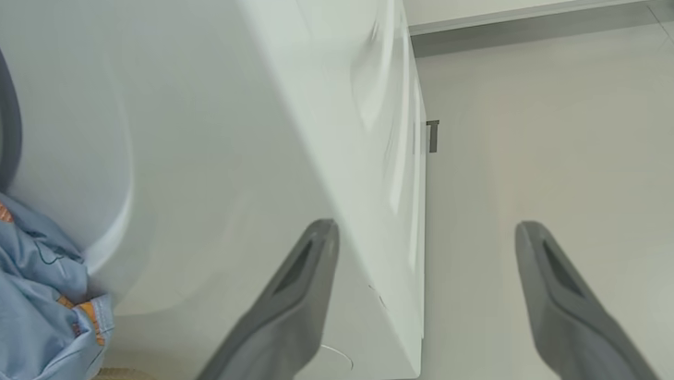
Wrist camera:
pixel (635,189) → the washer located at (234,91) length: 51 cm
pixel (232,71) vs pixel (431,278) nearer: pixel (232,71)
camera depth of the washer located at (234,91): 20 cm
